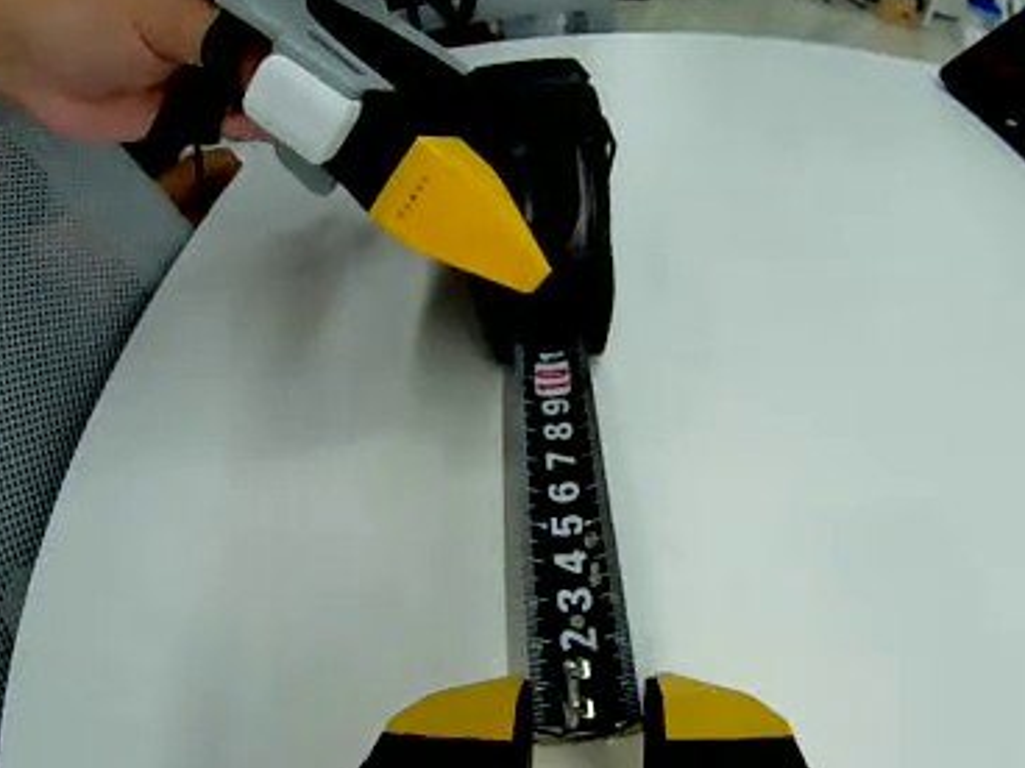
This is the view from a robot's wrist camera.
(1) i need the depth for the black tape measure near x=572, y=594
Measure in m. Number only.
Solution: 0.122
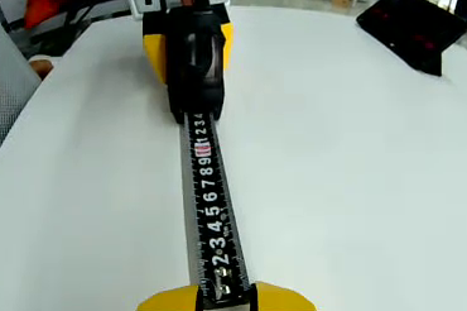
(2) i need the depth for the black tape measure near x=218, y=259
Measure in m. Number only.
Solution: 0.124
